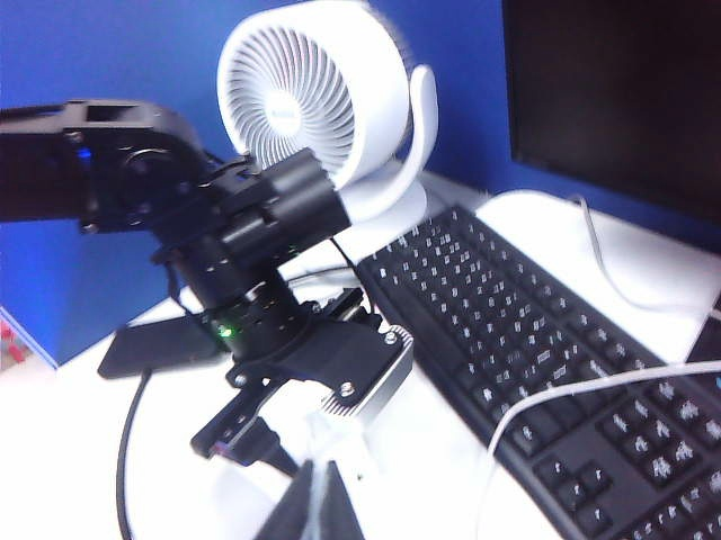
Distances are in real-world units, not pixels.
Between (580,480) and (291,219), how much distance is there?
0.858ft

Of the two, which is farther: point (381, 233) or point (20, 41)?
point (381, 233)

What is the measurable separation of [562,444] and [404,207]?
377 mm

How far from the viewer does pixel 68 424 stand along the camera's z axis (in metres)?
0.53

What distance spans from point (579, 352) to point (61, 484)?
48.1 cm

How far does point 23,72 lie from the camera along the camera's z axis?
1.622 feet

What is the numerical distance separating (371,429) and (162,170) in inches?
11.04

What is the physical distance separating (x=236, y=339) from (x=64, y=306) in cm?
35.5

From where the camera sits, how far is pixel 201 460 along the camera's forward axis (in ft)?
1.53

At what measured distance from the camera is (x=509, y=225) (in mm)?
593

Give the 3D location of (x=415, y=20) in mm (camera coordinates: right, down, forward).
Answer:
(56, -288, 597)

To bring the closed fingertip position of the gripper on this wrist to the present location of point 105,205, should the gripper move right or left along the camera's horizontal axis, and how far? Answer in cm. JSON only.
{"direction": "left", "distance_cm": 13.7}

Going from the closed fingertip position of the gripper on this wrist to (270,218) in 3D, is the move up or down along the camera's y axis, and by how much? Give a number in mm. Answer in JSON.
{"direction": "up", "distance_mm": 68}

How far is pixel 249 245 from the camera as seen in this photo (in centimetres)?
31.5

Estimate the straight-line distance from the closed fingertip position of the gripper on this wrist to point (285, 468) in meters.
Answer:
0.28

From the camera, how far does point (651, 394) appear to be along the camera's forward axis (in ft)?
1.22

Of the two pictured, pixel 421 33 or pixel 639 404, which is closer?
pixel 639 404

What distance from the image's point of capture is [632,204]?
1.763ft

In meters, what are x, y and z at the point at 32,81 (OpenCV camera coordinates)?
(-0.328, -0.183, 0.502)

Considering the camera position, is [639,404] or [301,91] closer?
[639,404]

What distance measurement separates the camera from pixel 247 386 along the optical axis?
34.8 centimetres

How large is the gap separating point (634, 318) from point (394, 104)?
0.31 metres

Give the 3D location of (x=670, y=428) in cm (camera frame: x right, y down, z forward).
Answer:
(20.9, 11.0, 35.3)

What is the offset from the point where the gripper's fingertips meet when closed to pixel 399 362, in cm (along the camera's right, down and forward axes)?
(2.9, 2.1, 21.9)

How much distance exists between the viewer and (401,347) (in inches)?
12.59
